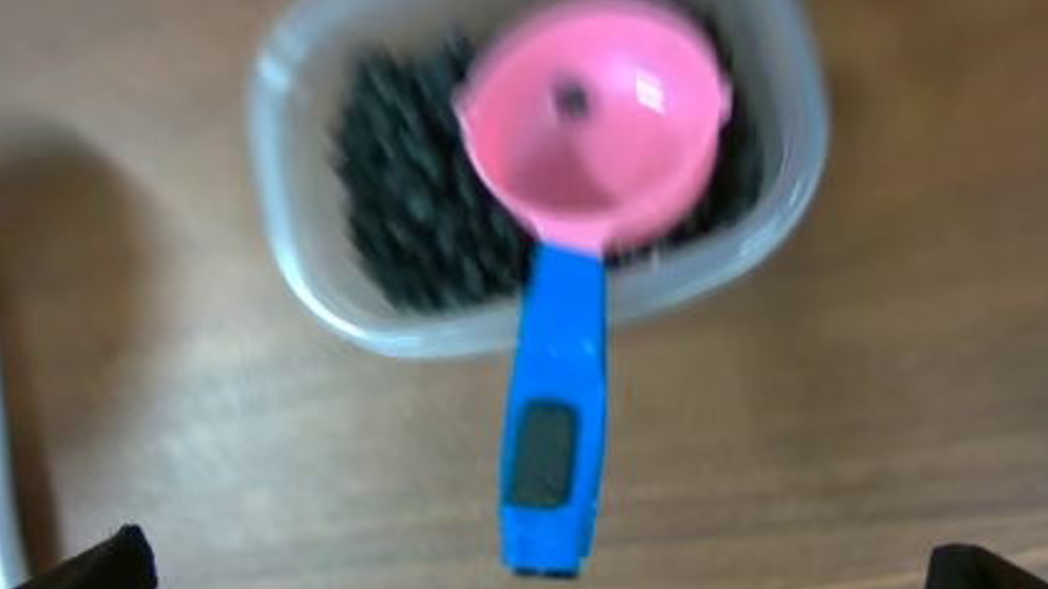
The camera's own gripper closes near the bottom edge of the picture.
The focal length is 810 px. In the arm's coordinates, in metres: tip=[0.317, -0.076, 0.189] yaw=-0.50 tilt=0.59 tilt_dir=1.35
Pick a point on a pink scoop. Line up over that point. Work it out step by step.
Pink scoop: at (592, 103)
Where the gripper would land: (648, 459)
Gap right in the image ≈ -0.015 m
Gap up in the image ≈ 0.117 m
Image right, in the arm's axes = (cos(yaw), sin(yaw)) = (cos(-0.50), sin(-0.50)) = (0.878, -0.479)
Image up, in the arm's axes = (-sin(yaw), cos(yaw)) = (0.479, 0.878)
Move = gap right * image right + gap up * image up = -0.015 * (0.878, -0.479) + 0.117 * (0.479, 0.878) = (0.043, 0.110) m
Goal = tip + move = (0.317, -0.076) + (0.043, 0.110) = (0.360, 0.034) m
Length of the move = sqrt(0.043^2 + 0.110^2) = 0.118 m
Lined up before the move (within 0.02 m)? 0.118 >= 0.02, so no
